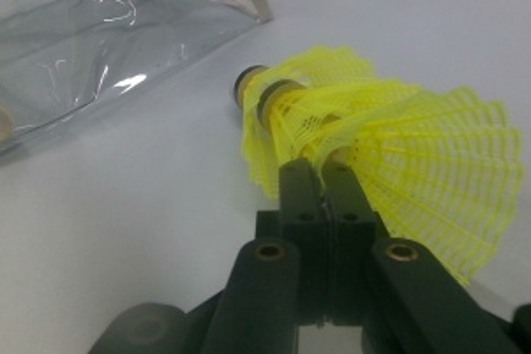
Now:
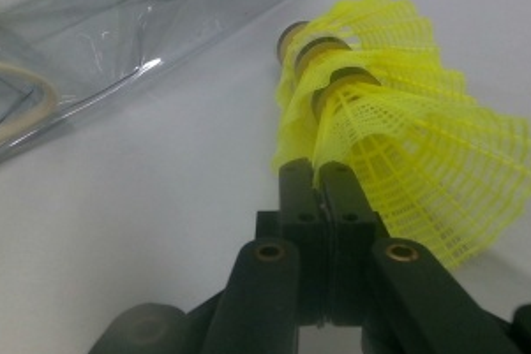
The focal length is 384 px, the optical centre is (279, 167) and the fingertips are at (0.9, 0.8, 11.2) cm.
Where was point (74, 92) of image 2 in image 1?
[31, 119]
